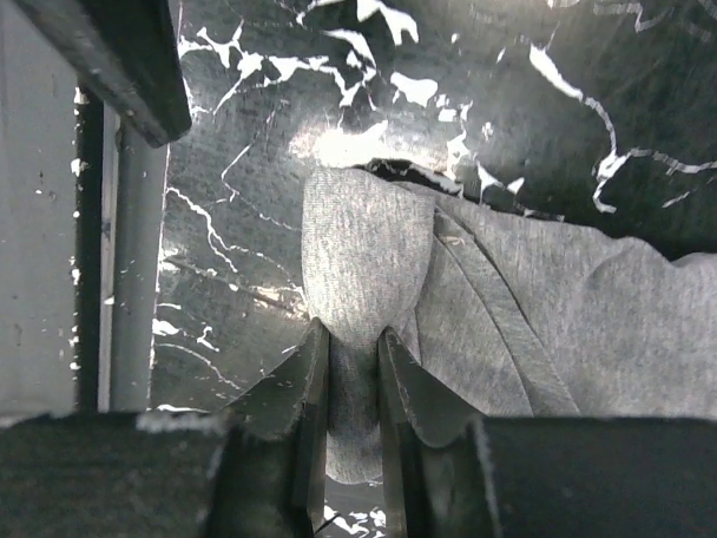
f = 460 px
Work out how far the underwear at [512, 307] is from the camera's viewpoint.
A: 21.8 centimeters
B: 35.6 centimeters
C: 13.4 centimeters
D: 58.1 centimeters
C
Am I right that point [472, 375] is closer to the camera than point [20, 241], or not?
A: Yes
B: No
A
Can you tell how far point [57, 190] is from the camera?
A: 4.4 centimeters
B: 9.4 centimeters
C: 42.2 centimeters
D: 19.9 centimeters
D
